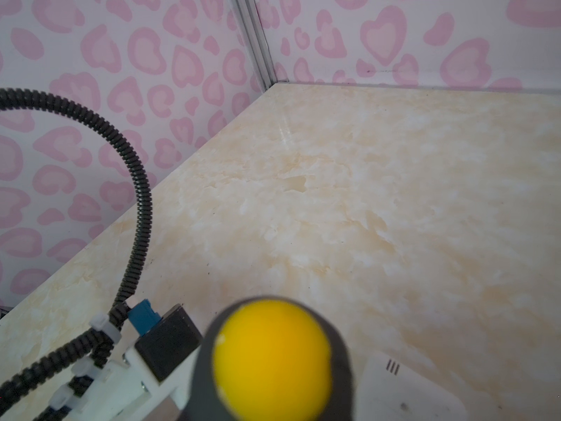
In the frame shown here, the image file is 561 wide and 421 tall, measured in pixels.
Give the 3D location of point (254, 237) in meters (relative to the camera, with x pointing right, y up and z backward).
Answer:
(-0.033, -0.031, -0.283)

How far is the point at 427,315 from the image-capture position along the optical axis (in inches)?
7.26

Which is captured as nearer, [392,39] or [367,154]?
[367,154]

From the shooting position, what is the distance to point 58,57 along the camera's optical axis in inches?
13.86

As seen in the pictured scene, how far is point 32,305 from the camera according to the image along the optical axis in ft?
1.108

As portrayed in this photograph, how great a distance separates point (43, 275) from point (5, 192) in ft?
0.548

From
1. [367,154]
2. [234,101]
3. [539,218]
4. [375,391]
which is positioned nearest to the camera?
[375,391]

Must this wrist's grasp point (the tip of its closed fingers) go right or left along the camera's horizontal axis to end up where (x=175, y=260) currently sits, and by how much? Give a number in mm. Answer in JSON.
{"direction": "left", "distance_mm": 130}

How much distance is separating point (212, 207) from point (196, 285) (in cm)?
11.7

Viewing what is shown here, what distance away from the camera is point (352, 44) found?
1.389ft

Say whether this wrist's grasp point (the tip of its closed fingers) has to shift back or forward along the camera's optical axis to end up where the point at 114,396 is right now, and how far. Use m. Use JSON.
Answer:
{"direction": "forward", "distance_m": 0.027}

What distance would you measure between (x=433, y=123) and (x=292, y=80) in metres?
0.366

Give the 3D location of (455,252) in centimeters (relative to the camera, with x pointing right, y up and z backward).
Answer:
(14.3, -3.2, -20.6)

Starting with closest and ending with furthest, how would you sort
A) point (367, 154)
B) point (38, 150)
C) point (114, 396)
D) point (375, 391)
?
1. point (114, 396)
2. point (375, 391)
3. point (367, 154)
4. point (38, 150)

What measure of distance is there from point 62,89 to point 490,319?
1.985 ft

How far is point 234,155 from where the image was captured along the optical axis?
0.415m

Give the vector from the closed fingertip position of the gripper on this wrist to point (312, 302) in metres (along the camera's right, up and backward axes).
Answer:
(0.036, -0.027, -0.121)

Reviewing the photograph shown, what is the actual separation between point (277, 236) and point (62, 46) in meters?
0.451

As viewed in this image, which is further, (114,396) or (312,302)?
(312,302)

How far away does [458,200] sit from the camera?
234mm

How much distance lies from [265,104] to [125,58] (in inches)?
10.74

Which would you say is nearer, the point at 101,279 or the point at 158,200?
the point at 101,279

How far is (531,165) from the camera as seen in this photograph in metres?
0.234

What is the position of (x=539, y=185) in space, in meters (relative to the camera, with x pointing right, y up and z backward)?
(0.219, 0.020, -0.221)

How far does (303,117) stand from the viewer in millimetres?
421

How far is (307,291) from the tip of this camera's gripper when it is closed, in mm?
134

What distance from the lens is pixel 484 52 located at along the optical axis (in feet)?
1.058
